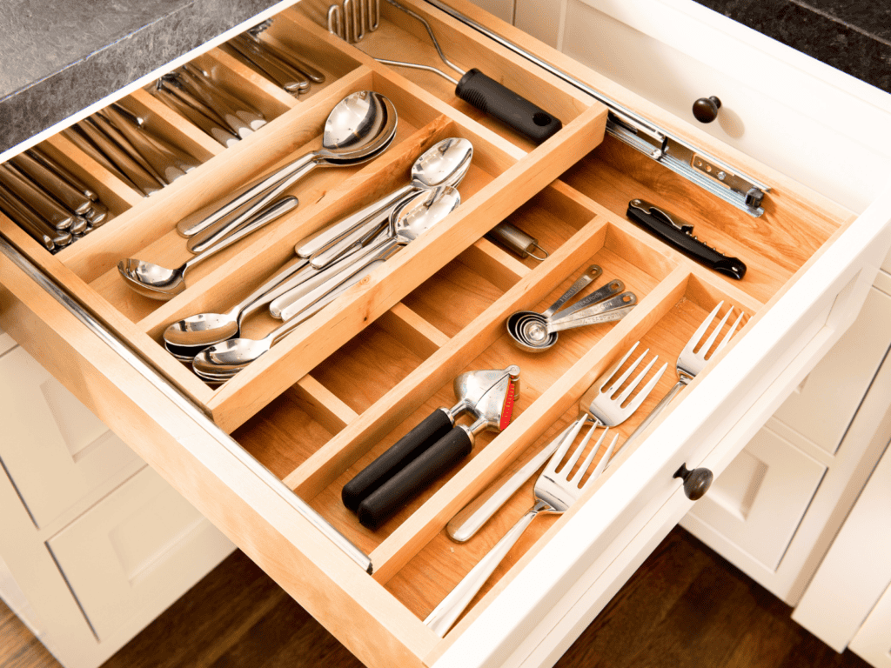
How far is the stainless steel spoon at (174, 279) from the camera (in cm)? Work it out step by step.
Opposite edges: (118, 271), (298, 201)
Real size across the line of sight ~ 19.5 cm
Size in the image = sqrt((298 - 118)**2 + (271 - 201)**2) = 193 px
Focal length ~ 850 px
Depth = focal length * real size / size in the image = 850 * 19.5 / 193 = 85.9 cm
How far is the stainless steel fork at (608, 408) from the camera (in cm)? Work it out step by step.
Opposite edges: (463, 542), (657, 355)
Real size across the line of sight ~ 26.7 cm
Size in the image = sqrt((657 - 463)**2 + (542 - 355)**2) = 269 px
Depth = focal length * real size / size in the image = 850 * 26.7 / 269 = 84.4 cm
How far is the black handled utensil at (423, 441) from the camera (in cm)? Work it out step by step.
Opposite edges: (359, 519), (517, 366)
Real size across the line of sight ~ 20.4 cm
Size in the image = sqrt((517 - 359)**2 + (519 - 366)**2) = 220 px
Depth = focal length * real size / size in the image = 850 * 20.4 / 220 = 78.8 cm
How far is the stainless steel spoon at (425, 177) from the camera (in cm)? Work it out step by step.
Opposite edges: (312, 265), (472, 147)
Real size across the line of sight ~ 22.5 cm
Size in the image = sqrt((472 - 312)**2 + (265 - 147)**2) = 199 px
Depth = focal length * real size / size in the image = 850 * 22.5 / 199 = 96.1 cm
